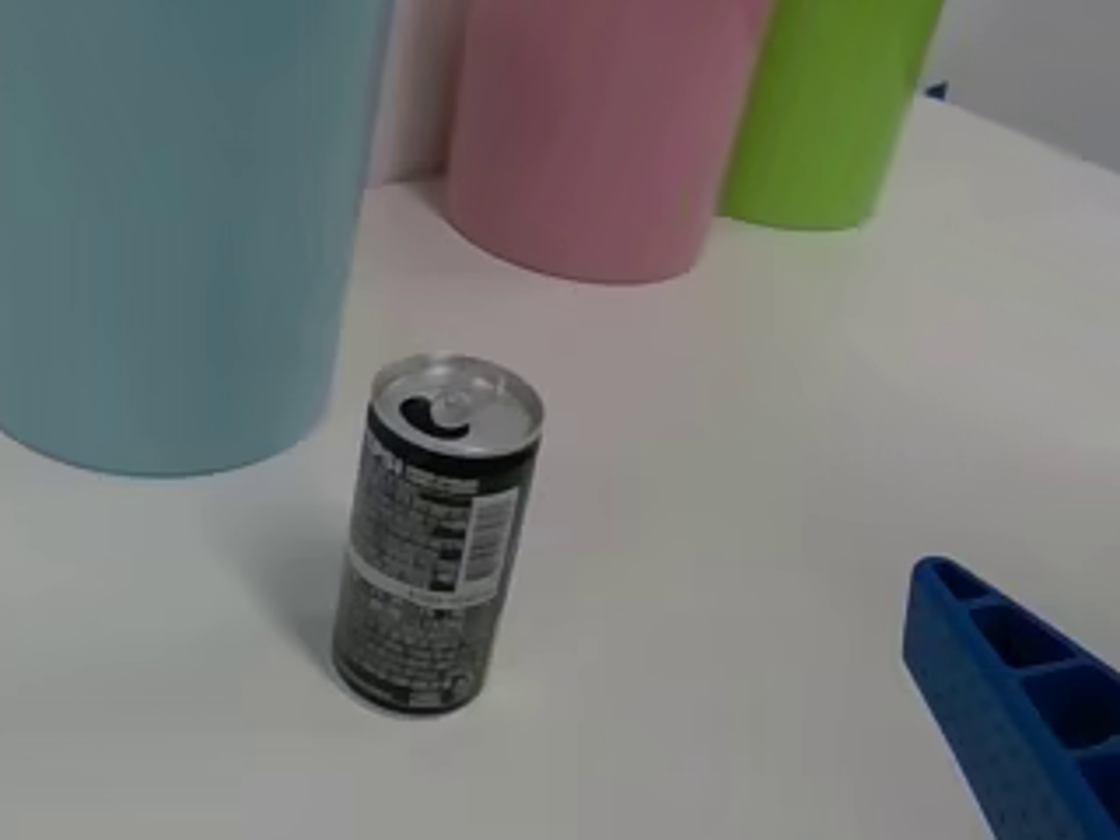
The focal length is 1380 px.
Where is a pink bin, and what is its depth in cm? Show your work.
Location: (621, 1)
Edge pixels: (473, 0), (745, 78)
Size in the image = √((745 − 473)² + (78 − 0)²) = 283 px
Actual size ≈ 14.5 cm
Distance = focal length × actual size ÷ size in the image = 1380 × 14.5 ÷ 283 = 70.7 cm
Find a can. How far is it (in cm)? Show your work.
Location: (446, 470)
Edge pixels: (397, 708), (467, 357)
Size in the image = √((467 − 397)² + (708 − 357)²) = 358 px
Actual size ≈ 11.1 cm
Distance = focal length × actual size ÷ size in the image = 1380 × 11.1 ÷ 358 = 42.8 cm
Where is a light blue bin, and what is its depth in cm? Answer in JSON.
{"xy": [173, 82], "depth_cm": 45.4}
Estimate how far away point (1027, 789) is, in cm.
12.0
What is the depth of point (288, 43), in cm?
46.1
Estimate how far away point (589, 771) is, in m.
0.418
